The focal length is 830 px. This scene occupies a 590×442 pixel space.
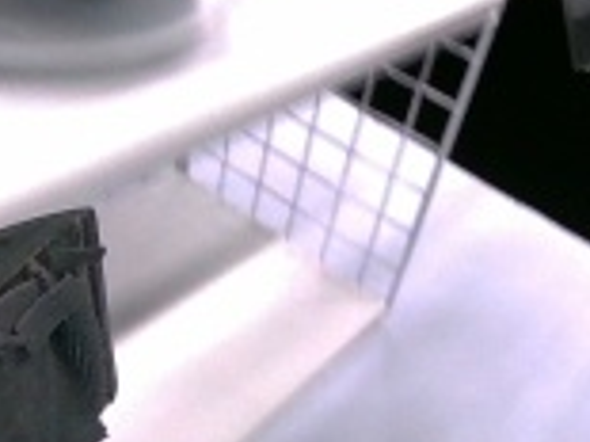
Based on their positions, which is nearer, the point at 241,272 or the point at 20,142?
the point at 20,142

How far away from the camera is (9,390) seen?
0.255ft

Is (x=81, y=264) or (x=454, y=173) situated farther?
(x=454, y=173)

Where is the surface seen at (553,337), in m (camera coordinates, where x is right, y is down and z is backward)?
(0.155, 0.070, -0.479)

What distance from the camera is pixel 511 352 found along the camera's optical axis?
46.1 centimetres

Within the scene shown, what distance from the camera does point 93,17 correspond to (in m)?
0.205

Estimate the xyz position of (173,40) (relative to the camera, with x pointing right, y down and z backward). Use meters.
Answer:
(-0.031, -0.047, -0.222)

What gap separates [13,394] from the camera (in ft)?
0.258

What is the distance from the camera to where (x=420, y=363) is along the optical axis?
44.1cm

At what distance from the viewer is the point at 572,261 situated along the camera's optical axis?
0.547 meters

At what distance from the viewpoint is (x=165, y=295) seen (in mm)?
424

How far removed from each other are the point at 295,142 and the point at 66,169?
1.341 ft

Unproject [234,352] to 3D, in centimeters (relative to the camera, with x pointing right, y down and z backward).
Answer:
(-2.7, 6.2, -40.4)

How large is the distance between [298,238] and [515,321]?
14.0 cm

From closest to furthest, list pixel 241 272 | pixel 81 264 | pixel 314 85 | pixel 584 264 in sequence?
pixel 81 264 → pixel 314 85 → pixel 241 272 → pixel 584 264

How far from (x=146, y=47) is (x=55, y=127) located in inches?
1.41

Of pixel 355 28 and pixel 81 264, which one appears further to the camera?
pixel 355 28

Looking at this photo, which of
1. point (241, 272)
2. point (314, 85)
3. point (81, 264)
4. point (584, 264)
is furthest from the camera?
point (584, 264)

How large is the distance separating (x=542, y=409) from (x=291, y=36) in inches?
10.60

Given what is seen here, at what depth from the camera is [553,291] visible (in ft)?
1.689

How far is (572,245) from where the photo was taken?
561mm

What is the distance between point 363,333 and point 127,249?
0.129 meters

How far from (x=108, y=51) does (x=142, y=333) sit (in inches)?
8.50
